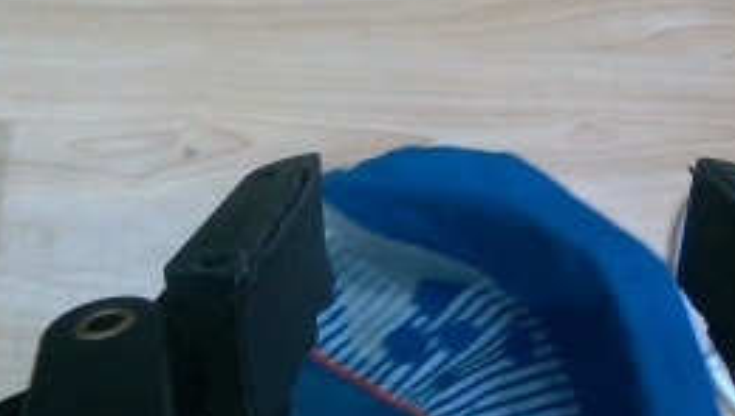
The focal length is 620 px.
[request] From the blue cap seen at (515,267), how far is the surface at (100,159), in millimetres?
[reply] Roughly 160 mm.
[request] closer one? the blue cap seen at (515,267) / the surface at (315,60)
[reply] the blue cap seen at (515,267)
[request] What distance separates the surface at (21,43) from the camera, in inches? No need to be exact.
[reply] The surface at (21,43) sits about 10 in away.
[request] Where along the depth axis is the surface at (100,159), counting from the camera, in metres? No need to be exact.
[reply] 0.23 m, roughly.
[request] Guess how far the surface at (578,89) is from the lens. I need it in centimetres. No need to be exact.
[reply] Around 28 cm.
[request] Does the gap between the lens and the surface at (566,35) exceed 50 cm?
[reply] nope
